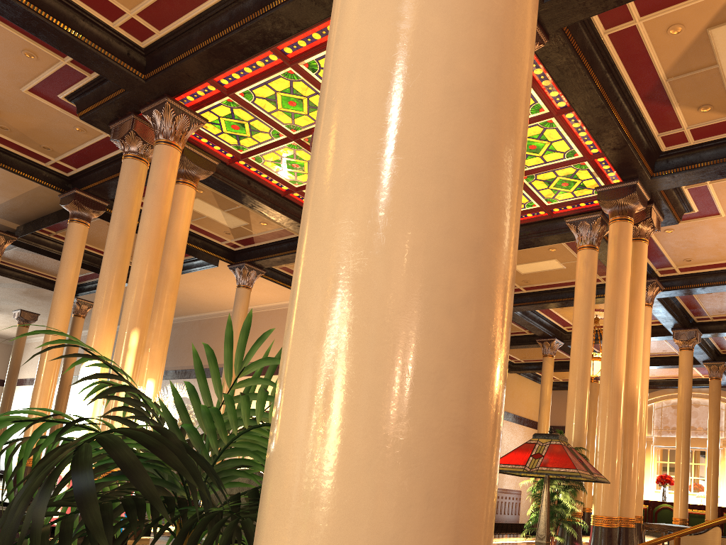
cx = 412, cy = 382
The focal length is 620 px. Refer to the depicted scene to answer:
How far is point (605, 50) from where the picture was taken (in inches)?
278

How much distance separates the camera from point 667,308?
1508 centimetres

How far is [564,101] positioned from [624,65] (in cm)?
90

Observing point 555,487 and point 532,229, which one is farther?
point 532,229

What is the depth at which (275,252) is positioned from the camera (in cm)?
1404

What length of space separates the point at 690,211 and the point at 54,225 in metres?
13.6

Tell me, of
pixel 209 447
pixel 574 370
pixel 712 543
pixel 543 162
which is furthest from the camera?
pixel 712 543

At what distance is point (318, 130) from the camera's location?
95 centimetres

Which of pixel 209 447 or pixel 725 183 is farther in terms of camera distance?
pixel 725 183

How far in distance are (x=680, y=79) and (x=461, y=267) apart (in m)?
8.13

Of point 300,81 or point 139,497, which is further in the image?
point 300,81

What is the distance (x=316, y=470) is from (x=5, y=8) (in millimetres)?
8744

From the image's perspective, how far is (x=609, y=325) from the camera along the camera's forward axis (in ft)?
30.0

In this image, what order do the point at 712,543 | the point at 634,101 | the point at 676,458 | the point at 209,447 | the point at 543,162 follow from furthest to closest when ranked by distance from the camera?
the point at 676,458
the point at 712,543
the point at 543,162
the point at 634,101
the point at 209,447

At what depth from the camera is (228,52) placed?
730 cm

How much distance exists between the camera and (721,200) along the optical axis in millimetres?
10215

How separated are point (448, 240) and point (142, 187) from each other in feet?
31.2

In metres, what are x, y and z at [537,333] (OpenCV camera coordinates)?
(3.73, -1.45, 18.43)

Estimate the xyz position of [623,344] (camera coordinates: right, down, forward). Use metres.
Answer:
(3.11, -0.56, 9.07)

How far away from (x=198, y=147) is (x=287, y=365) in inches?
412

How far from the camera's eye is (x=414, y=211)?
82 centimetres

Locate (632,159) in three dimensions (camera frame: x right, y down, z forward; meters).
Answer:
(3.07, -3.15, 8.71)

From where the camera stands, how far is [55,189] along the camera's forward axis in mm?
11622
